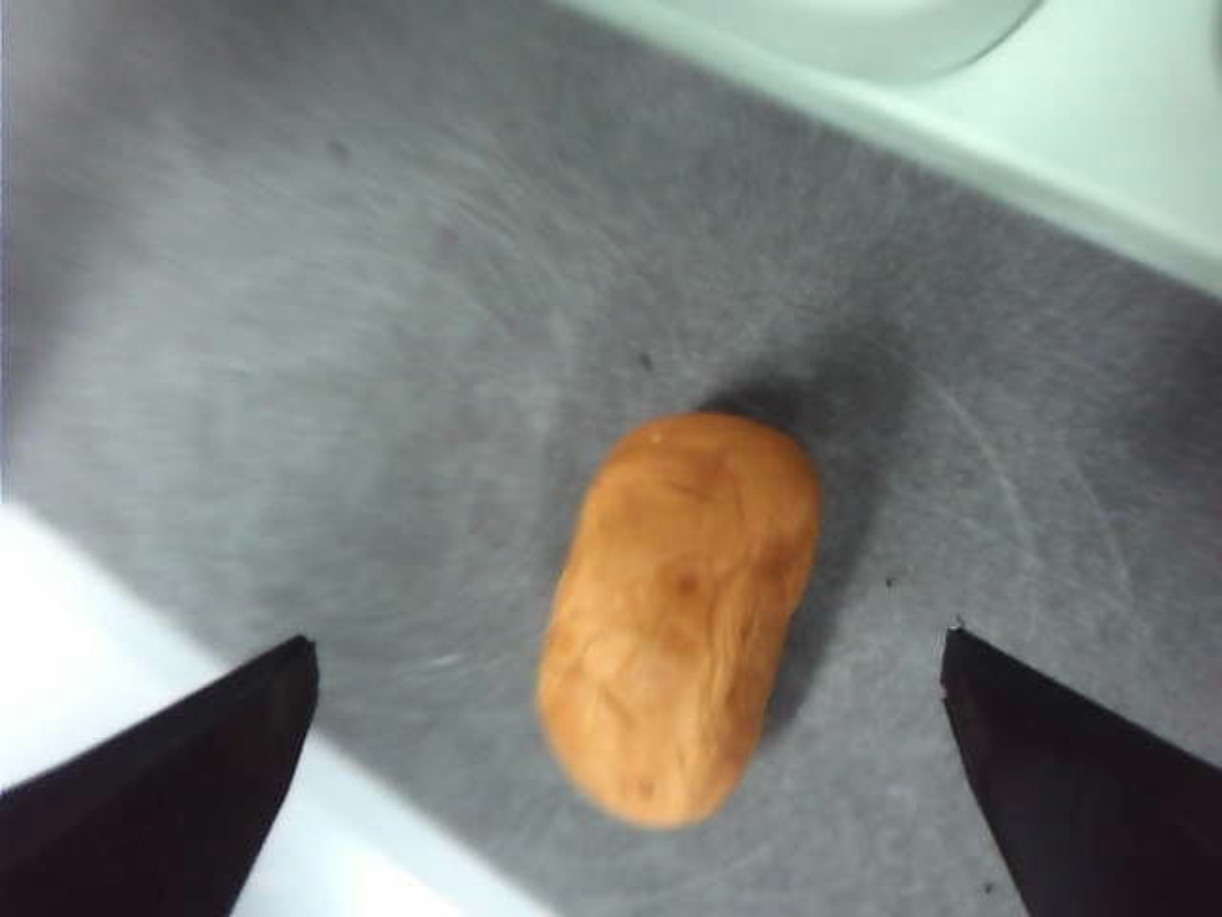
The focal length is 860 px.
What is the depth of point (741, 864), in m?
0.217
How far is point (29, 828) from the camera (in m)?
0.075
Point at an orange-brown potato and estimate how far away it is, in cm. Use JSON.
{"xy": [684, 610], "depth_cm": 16.8}
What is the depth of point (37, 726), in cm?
29.0
